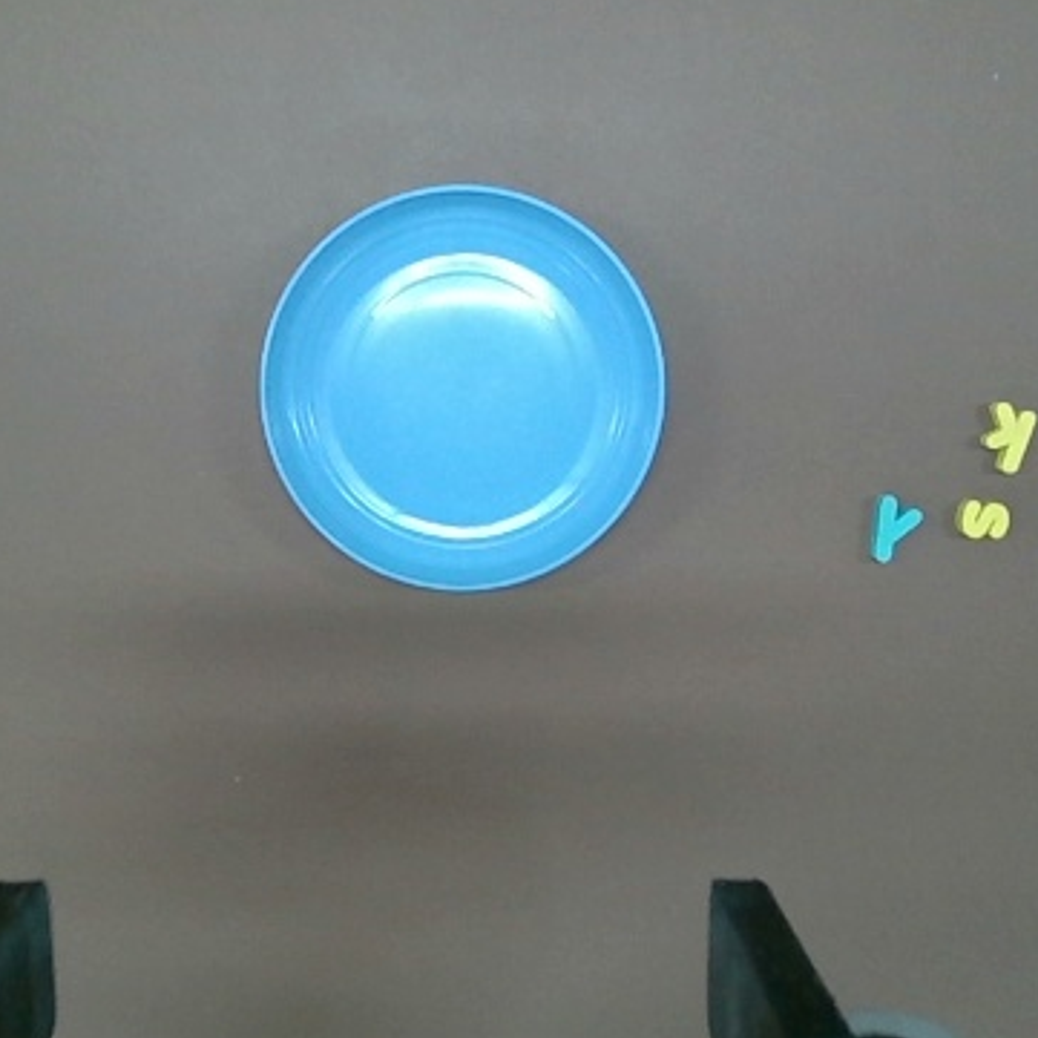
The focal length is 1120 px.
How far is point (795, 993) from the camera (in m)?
0.118
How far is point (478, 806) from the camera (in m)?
0.596
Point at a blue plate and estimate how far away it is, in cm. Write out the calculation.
Pixel: (461, 369)
Opposite edges: (462, 188), (462, 590)
Apparent span = 590 − 188 = 402 px
Physical span ≈ 19.8 cm
Depth = focal length × physical span / apparent span = 1120 × 19.8 / 402 = 55.2 cm
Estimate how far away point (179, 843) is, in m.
0.599
